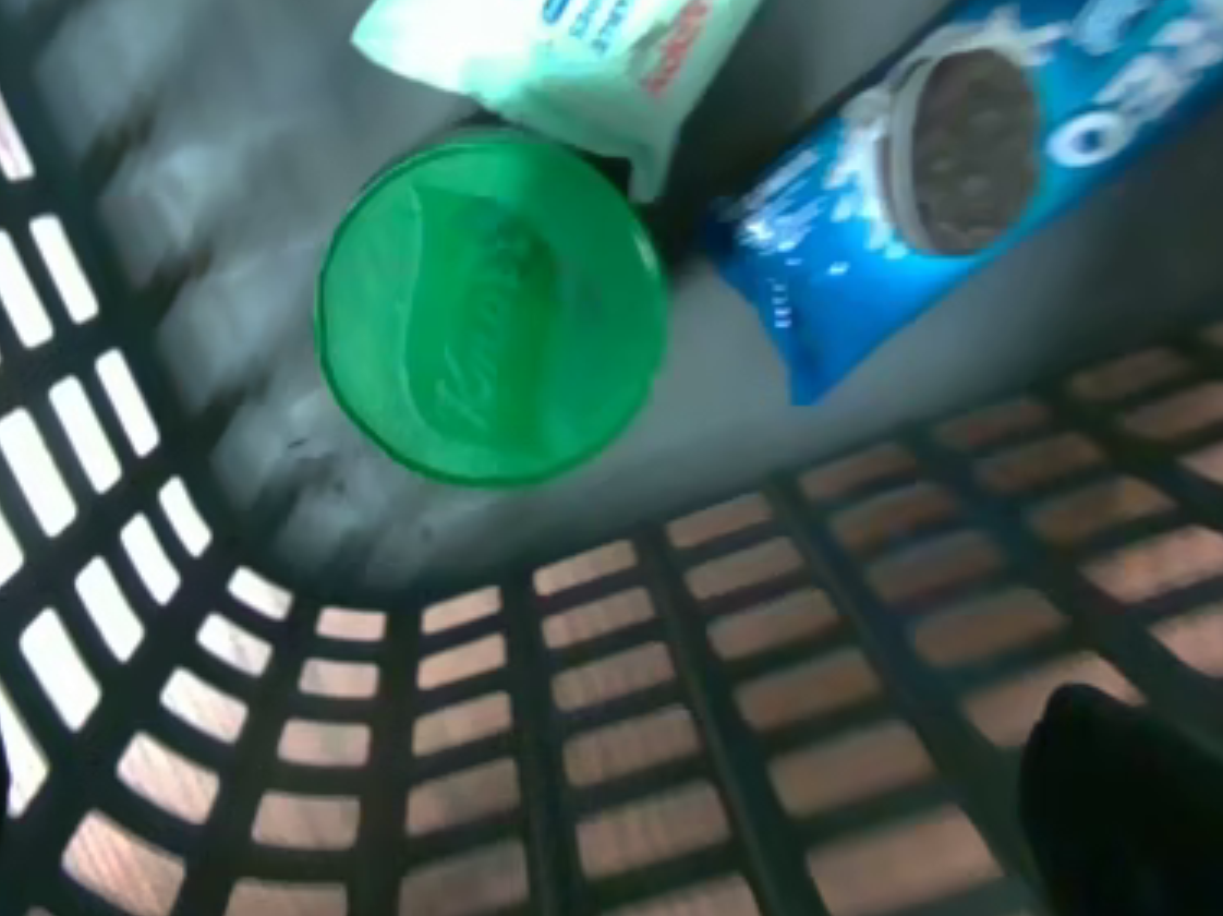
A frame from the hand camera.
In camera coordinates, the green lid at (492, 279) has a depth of 19.4 centimeters.
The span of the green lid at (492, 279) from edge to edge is 6.5 centimeters.
